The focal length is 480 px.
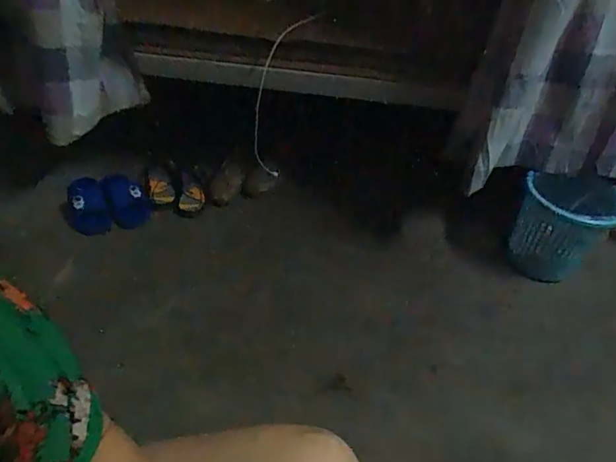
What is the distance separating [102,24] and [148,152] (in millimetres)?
417

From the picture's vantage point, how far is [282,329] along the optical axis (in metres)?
1.087

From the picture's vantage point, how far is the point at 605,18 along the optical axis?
901mm

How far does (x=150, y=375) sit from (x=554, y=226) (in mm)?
990

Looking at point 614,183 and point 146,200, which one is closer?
point 614,183

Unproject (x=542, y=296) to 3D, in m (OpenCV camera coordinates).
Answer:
(0.575, 0.161, 1.173)

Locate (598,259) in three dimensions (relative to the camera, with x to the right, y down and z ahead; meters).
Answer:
(0.767, 0.074, 1.263)

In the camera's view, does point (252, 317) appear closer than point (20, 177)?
Yes

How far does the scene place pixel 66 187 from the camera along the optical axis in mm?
1316

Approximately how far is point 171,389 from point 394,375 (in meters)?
0.475

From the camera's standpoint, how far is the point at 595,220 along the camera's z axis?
1.088m

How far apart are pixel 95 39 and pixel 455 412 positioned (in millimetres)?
1150

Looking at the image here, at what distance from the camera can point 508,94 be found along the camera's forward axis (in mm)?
911

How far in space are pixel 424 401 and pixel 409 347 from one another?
0.373 feet

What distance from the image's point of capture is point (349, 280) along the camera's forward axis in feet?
3.835

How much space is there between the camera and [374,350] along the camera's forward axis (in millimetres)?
1043

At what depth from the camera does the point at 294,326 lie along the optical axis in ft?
3.573

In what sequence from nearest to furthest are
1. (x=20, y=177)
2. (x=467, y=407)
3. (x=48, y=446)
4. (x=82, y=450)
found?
(x=48, y=446) → (x=82, y=450) → (x=467, y=407) → (x=20, y=177)

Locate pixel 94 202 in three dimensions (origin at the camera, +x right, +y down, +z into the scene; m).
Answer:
(-0.582, -0.078, 1.303)

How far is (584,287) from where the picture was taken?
119.7 cm

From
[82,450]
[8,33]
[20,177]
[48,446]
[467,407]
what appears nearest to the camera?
[48,446]

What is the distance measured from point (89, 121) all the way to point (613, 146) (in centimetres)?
122.1

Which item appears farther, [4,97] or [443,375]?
[4,97]
